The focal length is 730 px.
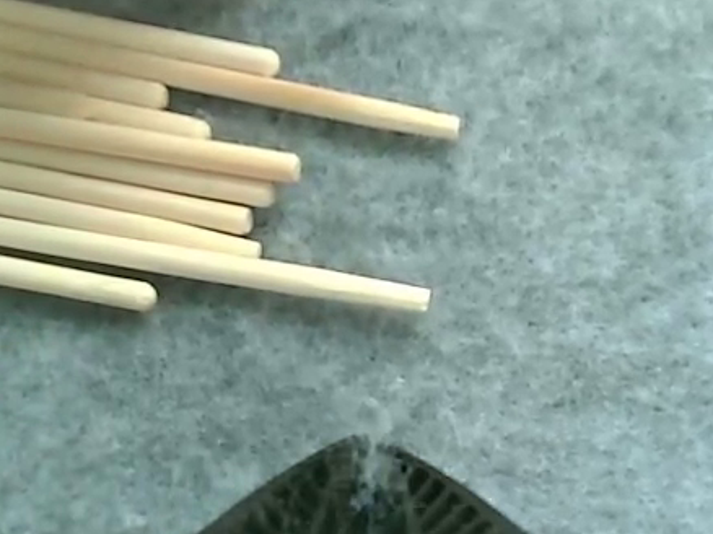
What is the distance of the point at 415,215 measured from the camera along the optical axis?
145 millimetres

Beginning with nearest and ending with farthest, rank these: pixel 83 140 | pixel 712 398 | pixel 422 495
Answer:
pixel 422 495
pixel 712 398
pixel 83 140

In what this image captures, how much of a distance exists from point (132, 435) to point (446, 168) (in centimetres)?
8.0

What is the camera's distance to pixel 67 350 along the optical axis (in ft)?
0.490

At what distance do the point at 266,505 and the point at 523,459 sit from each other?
51mm

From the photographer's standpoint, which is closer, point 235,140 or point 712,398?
point 712,398

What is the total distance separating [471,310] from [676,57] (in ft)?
0.215

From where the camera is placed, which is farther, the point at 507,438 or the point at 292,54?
the point at 292,54

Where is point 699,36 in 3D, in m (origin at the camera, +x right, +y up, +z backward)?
(0.069, 0.046, -0.146)

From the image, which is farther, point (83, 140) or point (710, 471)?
point (83, 140)

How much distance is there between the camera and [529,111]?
14.7 cm

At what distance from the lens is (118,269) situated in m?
0.152

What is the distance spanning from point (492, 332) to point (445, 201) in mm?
28

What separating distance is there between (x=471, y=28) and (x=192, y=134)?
0.198ft

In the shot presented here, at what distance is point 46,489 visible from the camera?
5.63 inches

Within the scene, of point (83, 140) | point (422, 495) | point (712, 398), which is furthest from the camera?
point (83, 140)

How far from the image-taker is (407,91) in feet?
0.497

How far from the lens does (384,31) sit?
15.5cm

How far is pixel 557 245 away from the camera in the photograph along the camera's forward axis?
0.140m

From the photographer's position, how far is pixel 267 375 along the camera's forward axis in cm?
14.3

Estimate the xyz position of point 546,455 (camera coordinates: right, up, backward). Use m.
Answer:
(0.035, -0.035, -0.132)

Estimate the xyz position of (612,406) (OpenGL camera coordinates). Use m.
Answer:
(0.048, -0.026, -0.132)
